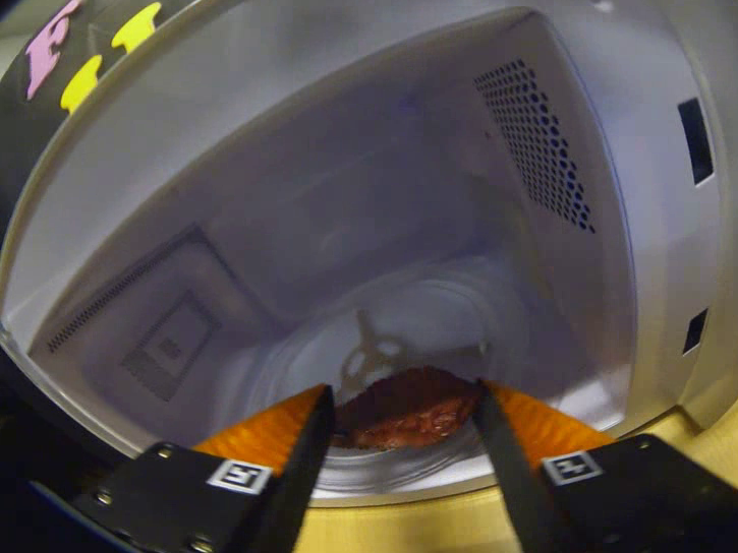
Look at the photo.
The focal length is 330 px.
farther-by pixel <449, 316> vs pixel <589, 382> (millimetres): 92
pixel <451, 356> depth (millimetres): 188
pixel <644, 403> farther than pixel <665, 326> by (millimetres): 22
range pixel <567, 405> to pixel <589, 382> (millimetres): 16
